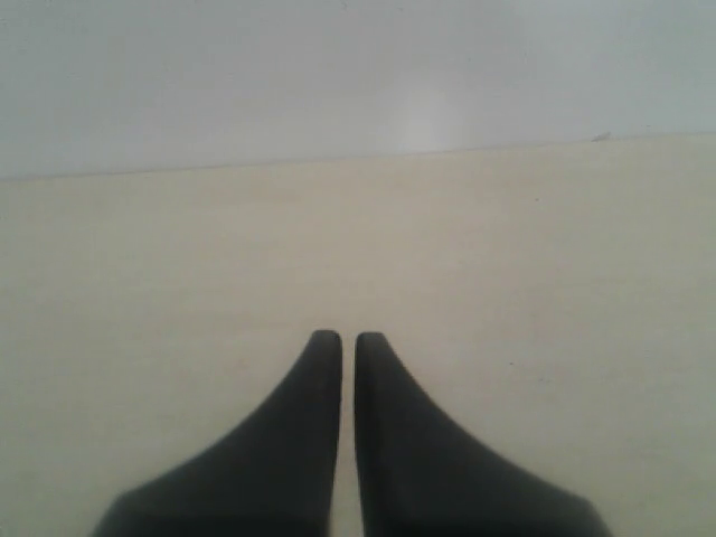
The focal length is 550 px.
Query: Which is further off, the spot at column 284, row 138 or the spot at column 340, row 252?
Result: the spot at column 284, row 138
Query: What is the depth value of the spot at column 178, row 265? I need it in mm.
Result: 496 millimeters
Query: Which one's further back, the spot at column 357, row 36 or the spot at column 294, row 359?
Result: the spot at column 357, row 36
Query: What's the distance from my viewpoint to the spot at column 25, row 142? I need it in mm.
Result: 604 millimeters
